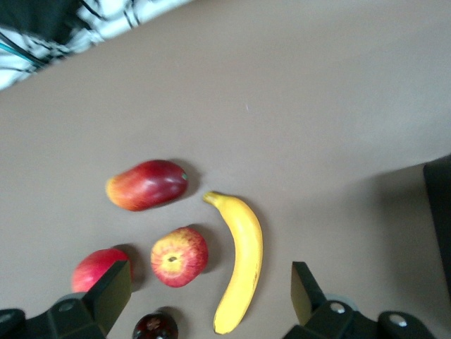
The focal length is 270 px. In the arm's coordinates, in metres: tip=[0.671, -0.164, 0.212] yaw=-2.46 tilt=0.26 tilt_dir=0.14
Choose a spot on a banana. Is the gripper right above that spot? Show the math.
Banana: pixel (243, 224)
Going straight down, the gripper lands at: (252, 227)
Offset right in the image: about -0.012 m
Offset up in the image: about 0.004 m
Image right, in the arm's axes = (cos(yaw), sin(yaw)) = (cos(-2.46), sin(-2.46)) = (-0.777, -0.630)
Image up, in the arm's axes = (-sin(yaw), cos(yaw)) = (0.630, -0.777)
Move = offset right * image right + offset up * image up = -0.012 * (-0.777, -0.630) + 0.004 * (0.630, -0.777) = (0.012, 0.004) m
New position = tip + move = (0.671, -0.164) + (0.012, 0.004) = (0.683, -0.160) m
Distance to move = sqrt(0.012^2 + 0.004^2) = 0.013 m
Lined up (within 0.02 m)? 0.013 < 0.02, so yes
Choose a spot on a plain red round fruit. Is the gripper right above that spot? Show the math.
Plain red round fruit: pixel (96, 264)
Going straight down, the gripper lands at: (252, 227)
Offset right in the image: about -0.212 m
Offset up in the image: about -0.050 m
Image right, in the arm's axes = (cos(yaw), sin(yaw)) = (cos(-2.46), sin(-2.46)) = (-0.777, -0.630)
Image up, in the arm's axes = (-sin(yaw), cos(yaw)) = (0.630, -0.777)
Move = offset right * image right + offset up * image up = -0.212 * (-0.777, -0.630) + (-0.050) * (0.630, -0.777) = (0.133, 0.172) m
New position = tip + move = (0.671, -0.164) + (0.133, 0.172) = (0.804, 0.008) m
Distance to move = sqrt(0.133^2 + 0.172^2) = 0.217 m
Lined up (within 0.02 m)? 0.217 >= 0.02, so no
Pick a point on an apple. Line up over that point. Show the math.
Apple: pixel (179, 256)
Going straight down, the gripper lands at: (252, 227)
Offset right in the image: about -0.088 m
Offset up in the image: about -0.033 m
Image right, in the arm's axes = (cos(yaw), sin(yaw)) = (cos(-2.46), sin(-2.46)) = (-0.777, -0.630)
Image up, in the arm's axes = (-sin(yaw), cos(yaw)) = (0.630, -0.777)
Move = offset right * image right + offset up * image up = -0.088 * (-0.777, -0.630) + (-0.033) * (0.630, -0.777) = (0.048, 0.081) m
New position = tip + move = (0.671, -0.164) + (0.048, 0.081) = (0.719, -0.083) m
Distance to move = sqrt(0.048^2 + 0.081^2) = 0.094 m
Lined up before moving (within 0.02 m)? 0.094 >= 0.02, so no
